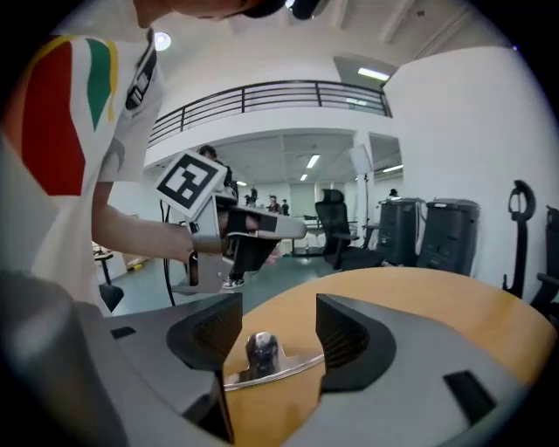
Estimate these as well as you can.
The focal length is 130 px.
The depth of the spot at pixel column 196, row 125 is 87 inches.
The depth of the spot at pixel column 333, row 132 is 85 inches.
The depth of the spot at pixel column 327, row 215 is 59 inches.
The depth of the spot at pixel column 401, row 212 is 57 inches.
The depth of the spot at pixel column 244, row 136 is 91 inches.
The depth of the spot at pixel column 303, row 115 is 80 inches.
